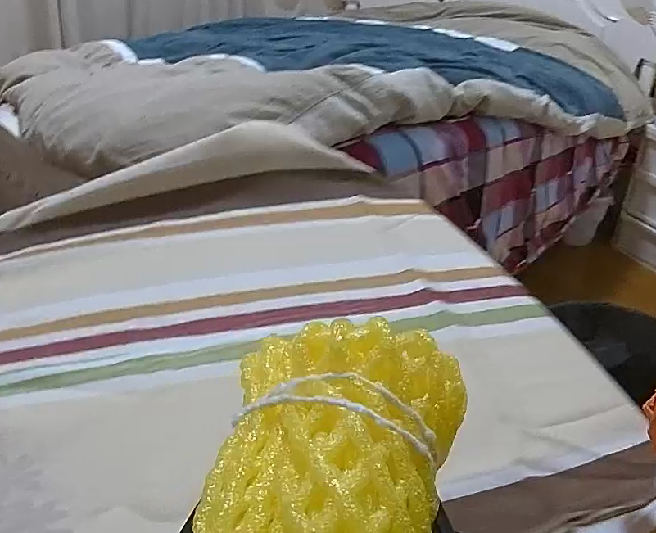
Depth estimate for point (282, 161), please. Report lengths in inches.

14.7

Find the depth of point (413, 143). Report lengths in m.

0.618

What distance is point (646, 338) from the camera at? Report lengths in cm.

39.6

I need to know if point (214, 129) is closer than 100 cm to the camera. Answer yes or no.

yes

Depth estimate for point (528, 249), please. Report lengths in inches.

42.0

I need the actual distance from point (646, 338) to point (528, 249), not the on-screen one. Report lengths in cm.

69.5

